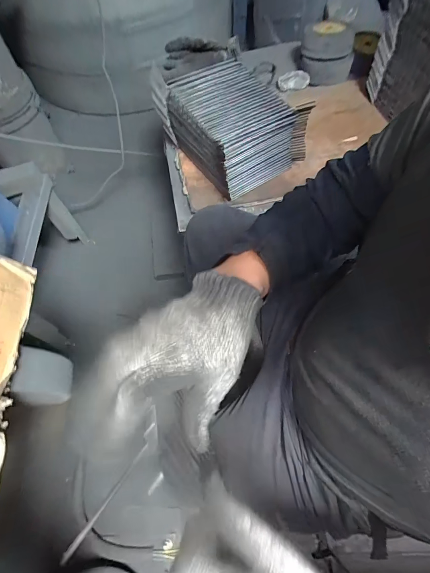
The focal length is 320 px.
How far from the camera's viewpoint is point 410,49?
2.398 feet

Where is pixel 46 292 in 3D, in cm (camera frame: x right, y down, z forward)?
(-57.9, 2.0, 108.4)

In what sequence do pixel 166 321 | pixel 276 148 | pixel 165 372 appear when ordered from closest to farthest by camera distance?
1. pixel 165 372
2. pixel 166 321
3. pixel 276 148

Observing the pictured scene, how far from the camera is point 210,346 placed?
0.257 metres

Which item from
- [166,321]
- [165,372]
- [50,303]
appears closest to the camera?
[165,372]

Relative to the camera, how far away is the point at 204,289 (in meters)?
0.299

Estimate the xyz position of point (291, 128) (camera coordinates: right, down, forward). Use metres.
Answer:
(0.163, -0.339, 0.673)

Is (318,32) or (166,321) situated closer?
(166,321)

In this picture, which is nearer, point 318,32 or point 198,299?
point 198,299

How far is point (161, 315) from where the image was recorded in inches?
11.02

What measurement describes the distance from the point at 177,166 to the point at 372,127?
0.528m

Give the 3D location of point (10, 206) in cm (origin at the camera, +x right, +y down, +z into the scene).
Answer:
(-55.9, -21.8, 86.2)

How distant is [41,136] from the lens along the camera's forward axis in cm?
131.9

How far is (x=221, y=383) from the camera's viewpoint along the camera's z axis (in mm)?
271

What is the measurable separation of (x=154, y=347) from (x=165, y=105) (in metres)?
0.640

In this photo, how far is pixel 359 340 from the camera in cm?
33.0

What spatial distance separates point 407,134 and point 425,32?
0.626m

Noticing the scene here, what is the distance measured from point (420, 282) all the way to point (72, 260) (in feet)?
3.830

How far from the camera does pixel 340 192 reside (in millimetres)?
372

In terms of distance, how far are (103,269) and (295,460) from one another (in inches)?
39.50

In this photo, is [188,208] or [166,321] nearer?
[166,321]

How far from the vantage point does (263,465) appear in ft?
1.767

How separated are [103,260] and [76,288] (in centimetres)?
15.5
